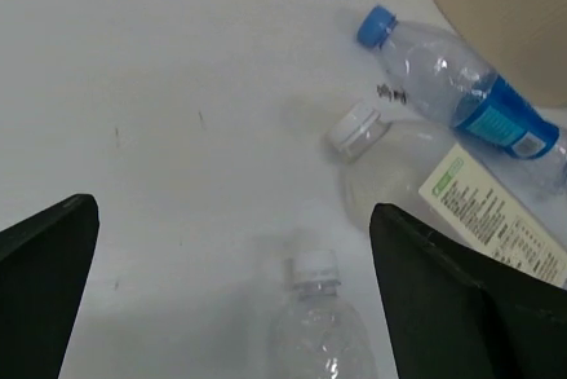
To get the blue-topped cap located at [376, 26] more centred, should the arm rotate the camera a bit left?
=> No.
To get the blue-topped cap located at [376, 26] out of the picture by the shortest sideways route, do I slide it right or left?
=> Right.
